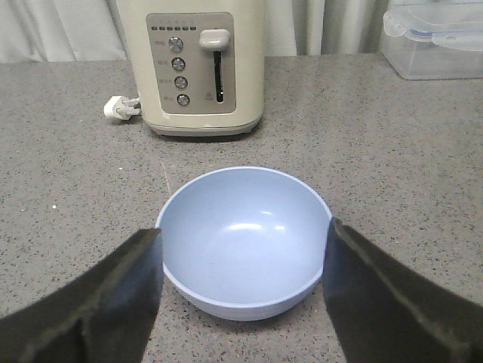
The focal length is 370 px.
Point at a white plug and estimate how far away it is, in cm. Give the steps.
Location: (119, 107)
Edges: (104, 108), (134, 108)
Span in pixels = 134 − 104 = 30 px
Physical span ≈ 3.6 cm
Depth = focal length × physical span / span in pixels = 370 × 3.6 / 30 = 44.4 cm
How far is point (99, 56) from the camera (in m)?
0.640
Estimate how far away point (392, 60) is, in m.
0.588
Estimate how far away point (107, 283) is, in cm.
7.9
